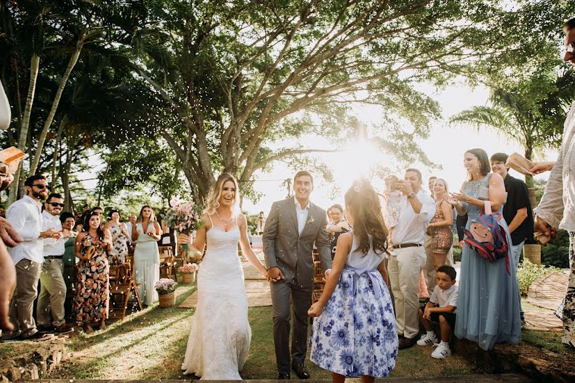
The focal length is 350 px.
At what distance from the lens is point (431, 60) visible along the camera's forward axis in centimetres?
1092

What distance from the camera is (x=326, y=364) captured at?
2.73 m

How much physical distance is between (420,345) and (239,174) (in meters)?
15.4

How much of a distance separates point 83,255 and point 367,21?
376 inches

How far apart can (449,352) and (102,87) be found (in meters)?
15.4

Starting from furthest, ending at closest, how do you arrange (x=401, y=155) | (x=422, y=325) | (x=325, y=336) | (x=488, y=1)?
1. (x=401, y=155)
2. (x=488, y=1)
3. (x=422, y=325)
4. (x=325, y=336)

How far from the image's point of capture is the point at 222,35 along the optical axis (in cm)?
1211

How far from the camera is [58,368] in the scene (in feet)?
14.7

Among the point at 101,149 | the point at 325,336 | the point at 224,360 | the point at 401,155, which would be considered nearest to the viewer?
the point at 325,336

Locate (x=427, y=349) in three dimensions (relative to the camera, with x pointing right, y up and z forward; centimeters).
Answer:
(195, -219, 475)

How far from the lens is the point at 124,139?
49.8 feet

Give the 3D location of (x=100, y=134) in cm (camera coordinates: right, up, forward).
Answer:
(-906, 276, 1705)

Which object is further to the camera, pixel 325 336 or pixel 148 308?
pixel 148 308

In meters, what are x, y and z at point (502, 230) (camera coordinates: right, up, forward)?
(2.34, -0.42, 3.72)

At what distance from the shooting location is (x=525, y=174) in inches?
109

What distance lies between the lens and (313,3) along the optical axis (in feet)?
33.0

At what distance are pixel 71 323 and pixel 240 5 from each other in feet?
29.2

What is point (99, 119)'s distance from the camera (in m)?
14.2

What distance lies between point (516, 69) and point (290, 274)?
9357 millimetres

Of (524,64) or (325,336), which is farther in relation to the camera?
(524,64)

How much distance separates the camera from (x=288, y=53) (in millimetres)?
13842

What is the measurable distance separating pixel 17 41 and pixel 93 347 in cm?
742
